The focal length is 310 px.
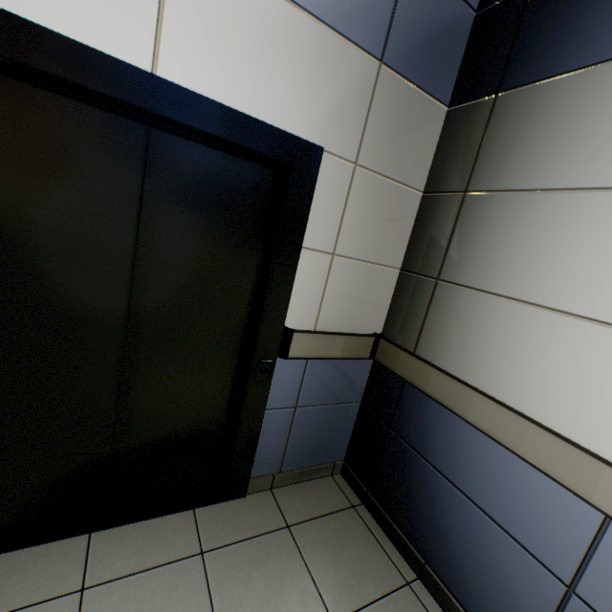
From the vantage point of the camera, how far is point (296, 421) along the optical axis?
202cm

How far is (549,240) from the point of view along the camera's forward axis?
1339 millimetres

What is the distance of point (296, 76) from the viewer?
1405mm

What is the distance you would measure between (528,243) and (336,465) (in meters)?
1.92

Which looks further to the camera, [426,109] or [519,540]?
[426,109]

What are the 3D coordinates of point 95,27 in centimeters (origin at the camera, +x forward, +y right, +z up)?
(106, -73, 96)

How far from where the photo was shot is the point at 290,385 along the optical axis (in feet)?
6.27

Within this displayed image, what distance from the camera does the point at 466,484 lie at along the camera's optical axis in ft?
5.08

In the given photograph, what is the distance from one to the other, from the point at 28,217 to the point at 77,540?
5.01 ft

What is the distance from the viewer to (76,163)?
1.22 metres

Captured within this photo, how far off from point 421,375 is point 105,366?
1669mm

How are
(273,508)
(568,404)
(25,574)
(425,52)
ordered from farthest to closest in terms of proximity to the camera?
1. (273,508)
2. (425,52)
3. (25,574)
4. (568,404)

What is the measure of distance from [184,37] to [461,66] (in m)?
1.56

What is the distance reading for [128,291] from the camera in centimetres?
143

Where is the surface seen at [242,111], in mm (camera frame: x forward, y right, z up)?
(1343, -279, 854)

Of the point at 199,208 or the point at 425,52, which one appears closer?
the point at 199,208

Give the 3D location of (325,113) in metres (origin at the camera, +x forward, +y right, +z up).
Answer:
(1.52, 0.10, 0.95)

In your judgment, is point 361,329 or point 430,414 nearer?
point 430,414

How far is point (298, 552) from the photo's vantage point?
1693 mm

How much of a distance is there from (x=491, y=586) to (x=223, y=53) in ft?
8.57

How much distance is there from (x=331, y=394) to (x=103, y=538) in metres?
1.43

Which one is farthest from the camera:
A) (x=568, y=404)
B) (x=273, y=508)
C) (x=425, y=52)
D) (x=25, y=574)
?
(x=273, y=508)

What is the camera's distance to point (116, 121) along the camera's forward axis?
4.06 ft
